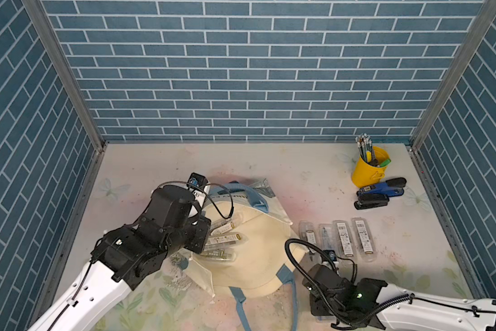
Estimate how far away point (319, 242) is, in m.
0.973
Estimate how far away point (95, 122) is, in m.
1.211
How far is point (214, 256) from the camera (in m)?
0.920
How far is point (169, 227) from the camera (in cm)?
54.2
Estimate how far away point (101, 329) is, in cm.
82.6
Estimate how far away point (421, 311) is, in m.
0.534
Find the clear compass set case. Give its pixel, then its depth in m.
(307, 230), 0.993 m
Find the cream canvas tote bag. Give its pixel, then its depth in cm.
(270, 257), 92.3 cm
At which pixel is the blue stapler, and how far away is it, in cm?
(395, 185), 107.6 cm
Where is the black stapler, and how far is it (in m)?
(365, 200), 1.035 m
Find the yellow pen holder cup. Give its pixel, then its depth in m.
(365, 175), 1.046 m
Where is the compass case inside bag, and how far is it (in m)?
(214, 240), 0.933 m
